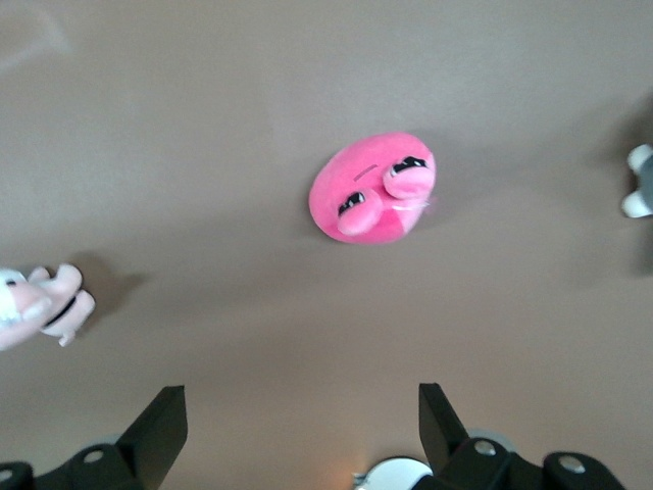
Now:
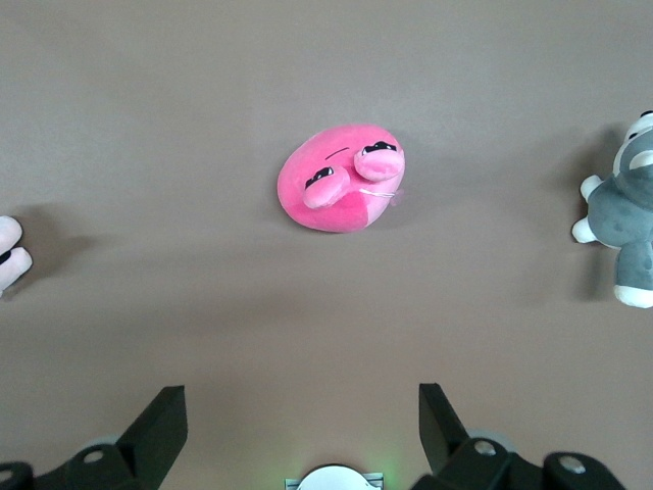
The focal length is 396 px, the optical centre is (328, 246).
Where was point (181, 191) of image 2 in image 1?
[217, 219]
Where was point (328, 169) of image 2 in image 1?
[358, 195]
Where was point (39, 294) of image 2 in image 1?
[106, 330]
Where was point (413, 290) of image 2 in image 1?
[458, 286]
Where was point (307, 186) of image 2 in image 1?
[340, 213]
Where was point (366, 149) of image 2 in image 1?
[395, 168]
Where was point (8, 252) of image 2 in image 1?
[74, 298]
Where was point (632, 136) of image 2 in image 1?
out of view
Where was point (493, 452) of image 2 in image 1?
on the gripper
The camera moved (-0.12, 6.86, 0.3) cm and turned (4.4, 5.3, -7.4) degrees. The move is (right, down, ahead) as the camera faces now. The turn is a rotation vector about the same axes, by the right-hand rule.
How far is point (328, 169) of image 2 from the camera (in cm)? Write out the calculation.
In image 1: (358, 195)
Lens distortion: small
Without the rotation = (358, 195) rotated by (-4.4, -5.3, 7.4) degrees = (326, 228)
Shift in y = 228 − 169 = 59 px
Pixels from centre = 228 − 246 = -18 px
Depth = (focal length × move down − pixels from centre × move ahead) / shift = (396 × 6.86 − (-18) × 0.3) / 59 = (2716.56 − (-5.4)) / 59 = 2721.96 / 59 = 46.1 cm
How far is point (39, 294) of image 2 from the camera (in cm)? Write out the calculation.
In image 1: (106, 330)
Lens distortion: small
Without the rotation = (106, 330) rotated by (-4.4, -5.3, 7.4) degrees = (39, 334)
Shift in y = 334 − 294 = 40 px
Pixels from centre = 334 − 246 = 88 px
Depth = (focal length × move down − pixels from centre × move ahead) / shift = (396 × 6.86 − 88 × 0.3) / 40 = (2716.56 − 26.4) / 40 = 2690.16 / 40 = 67.3 cm
